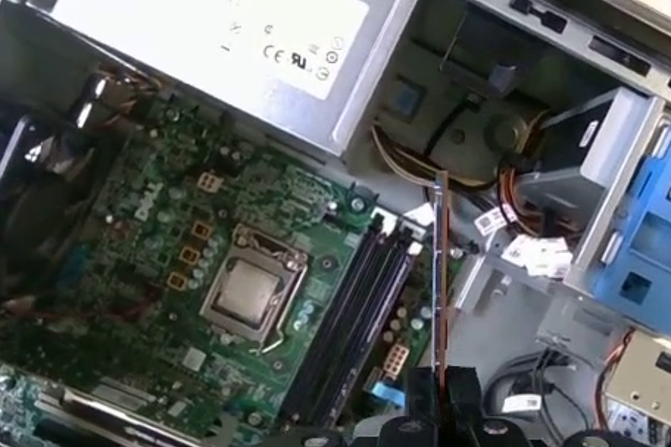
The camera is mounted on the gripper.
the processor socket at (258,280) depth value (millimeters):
376
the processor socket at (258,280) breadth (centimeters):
5
